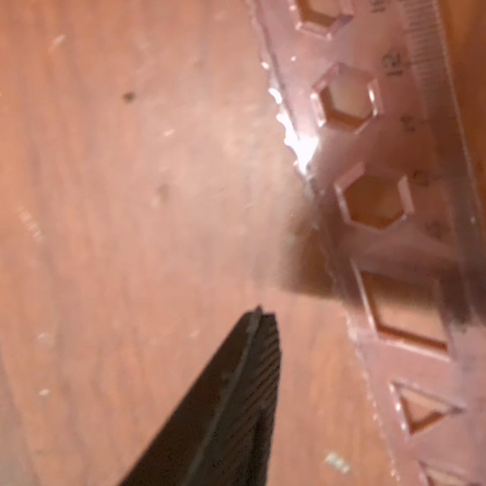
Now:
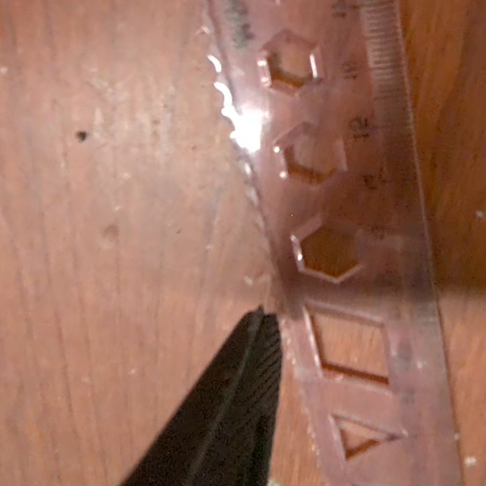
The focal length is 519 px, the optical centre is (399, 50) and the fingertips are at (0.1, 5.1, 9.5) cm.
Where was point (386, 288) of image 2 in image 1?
[435, 241]
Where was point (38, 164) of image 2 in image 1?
[95, 128]
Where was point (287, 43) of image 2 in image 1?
out of view
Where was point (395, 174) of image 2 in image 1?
[433, 113]
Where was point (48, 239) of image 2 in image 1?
[110, 201]
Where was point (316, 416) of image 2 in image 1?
[375, 382]
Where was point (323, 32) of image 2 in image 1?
out of view
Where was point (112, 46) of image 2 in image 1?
[146, 7]
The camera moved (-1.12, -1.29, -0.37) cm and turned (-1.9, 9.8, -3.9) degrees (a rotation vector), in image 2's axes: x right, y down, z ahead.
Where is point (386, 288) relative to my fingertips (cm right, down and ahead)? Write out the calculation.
In image 1: (435, 241)
Lens distortion: small
Without the rotation = (435, 241) rotated by (1.9, -9.8, 3.9) degrees = (334, 222)
Disparity in y = 222 - 288 = -66 px
Pixels from centre = 222 - 50 = 172 px
Depth = (focal length * move down - pixels from centre * move ahead) / disparity = (519 * (-1.29) - 172 * (-0.37)) / (-66) = (-669.51 - (-63.64)) / (-66) = -605.87 / (-66) = 9.2 cm
Right of the camera: about -0.2 cm
Down from the camera: about 3.9 cm
Offset = (right, down, depth) - fingertips = (-0.2, 3.9, 9.2) - (0.1, 5.1, 9.5) = (-0.3, -1.2, -0.3) cm
If I closed now, would that point be between the fingertips? maybe
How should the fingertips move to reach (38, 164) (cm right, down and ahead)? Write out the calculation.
In image 1: (95, 128)
Lens distortion: small
Without the rotation = (95, 128) rotated by (1.9, -9.8, 3.9) degrees = (-42, 93)
Disparity in x = -42 - 38 = -80 px
Pixels from centre = -42 - 399 = -441 px
Depth = (focal length * move right - pixels from centre * move ahead) / disparity = (519 * (-1.12) - (-441) * (-0.37)) / (-80) = (-581.28 - 163.17) / (-80) = -744.45 / (-80) = 9.3 cm
Right of the camera = (x - centre x) * depth / focal length = (38 - 399) * 9.3 / 519 = -6.5 cm
Down from the camera = (y - centre y) * depth / focal length = (164 - 50) * 9.3 / 519 = 2.0 cm
Offset = (right, down, depth) - fingertips = (-6.5, 2.0, 9.3) - (0.1, 5.1, 9.5) = (-6.6, -3.1, -0.2) cm
If I closed now, would that point be between the fingertips? no
